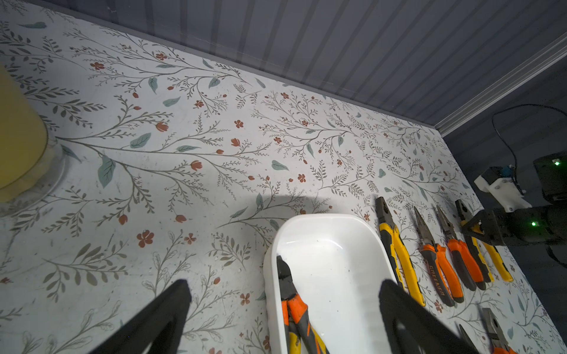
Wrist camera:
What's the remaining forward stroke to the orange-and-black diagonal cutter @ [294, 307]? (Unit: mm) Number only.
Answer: 71
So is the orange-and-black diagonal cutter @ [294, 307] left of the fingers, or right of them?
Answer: right
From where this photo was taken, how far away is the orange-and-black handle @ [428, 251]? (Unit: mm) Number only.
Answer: 374
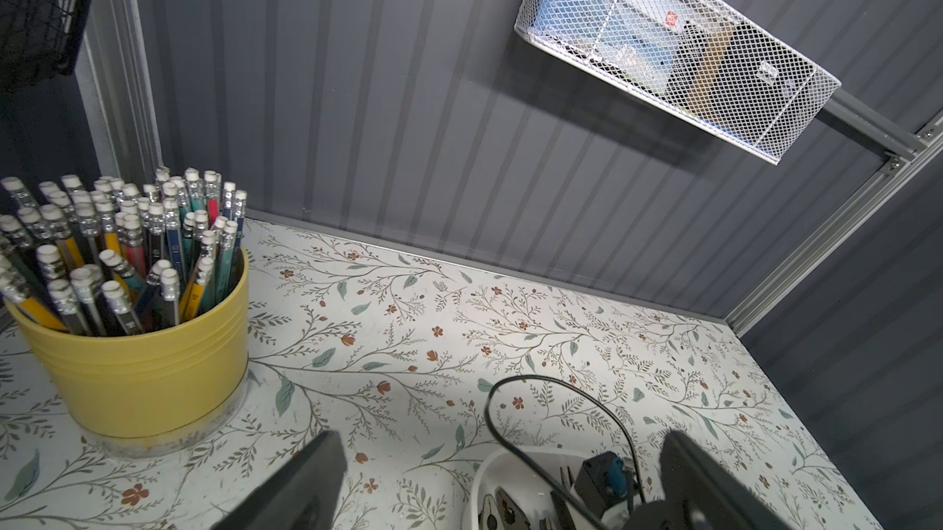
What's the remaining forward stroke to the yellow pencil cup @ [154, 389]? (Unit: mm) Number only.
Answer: 109
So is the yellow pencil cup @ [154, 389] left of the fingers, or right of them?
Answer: left
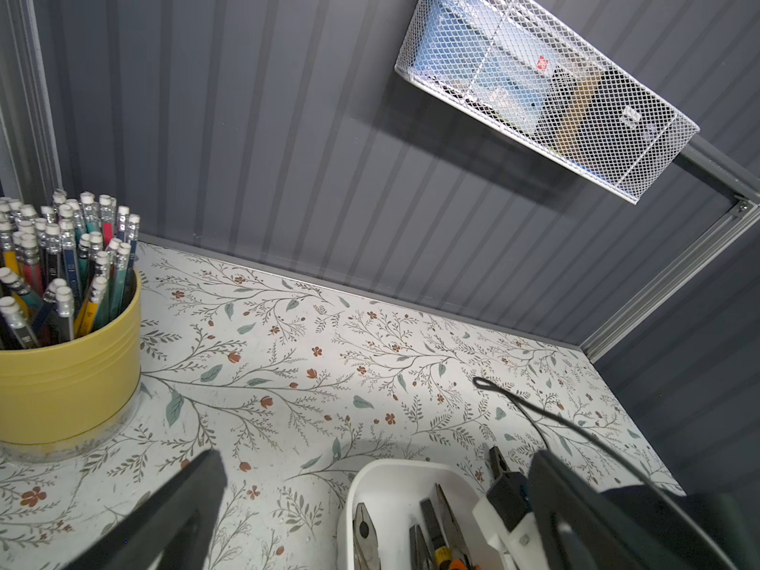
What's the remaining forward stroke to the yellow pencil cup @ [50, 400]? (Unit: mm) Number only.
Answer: 107
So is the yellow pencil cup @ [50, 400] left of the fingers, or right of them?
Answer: left
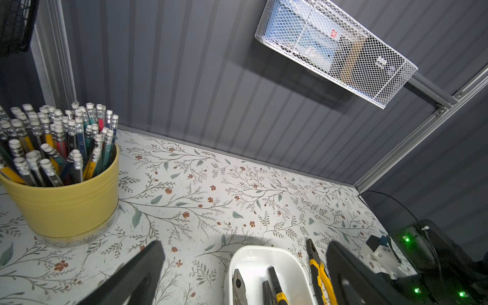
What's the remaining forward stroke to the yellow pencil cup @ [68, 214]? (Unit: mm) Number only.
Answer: 106
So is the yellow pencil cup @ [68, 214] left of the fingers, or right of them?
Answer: left
